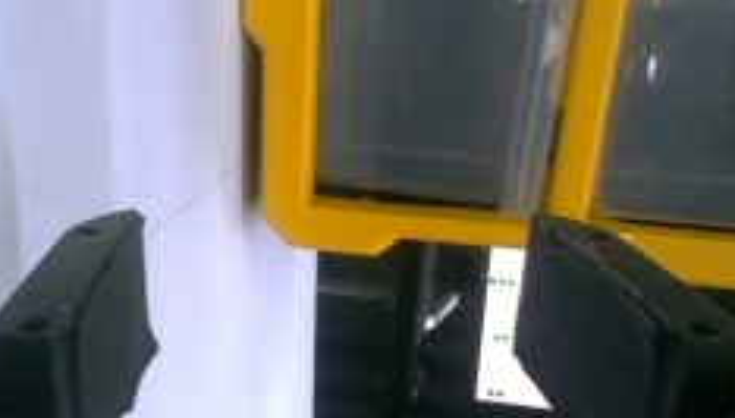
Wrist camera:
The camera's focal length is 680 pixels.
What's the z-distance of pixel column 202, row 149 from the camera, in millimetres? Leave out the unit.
203
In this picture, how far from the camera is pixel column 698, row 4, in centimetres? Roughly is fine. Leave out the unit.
22
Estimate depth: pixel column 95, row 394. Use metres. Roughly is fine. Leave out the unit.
0.07
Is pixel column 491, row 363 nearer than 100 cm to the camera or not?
no
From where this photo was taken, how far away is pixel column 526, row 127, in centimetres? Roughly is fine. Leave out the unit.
23
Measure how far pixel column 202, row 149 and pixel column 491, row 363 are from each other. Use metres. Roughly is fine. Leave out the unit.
1.45
